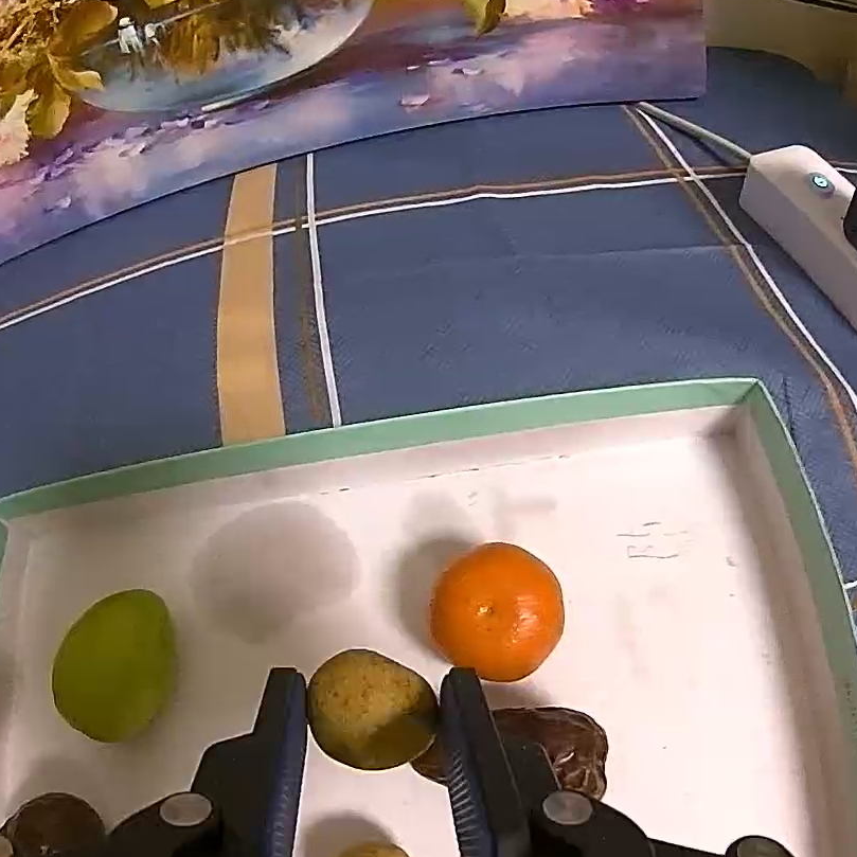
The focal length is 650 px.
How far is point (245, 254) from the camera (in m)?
0.295
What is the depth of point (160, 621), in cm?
20.0
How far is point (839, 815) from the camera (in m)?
0.143
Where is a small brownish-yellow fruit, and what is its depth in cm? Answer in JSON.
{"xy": [371, 709], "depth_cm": 11.5}
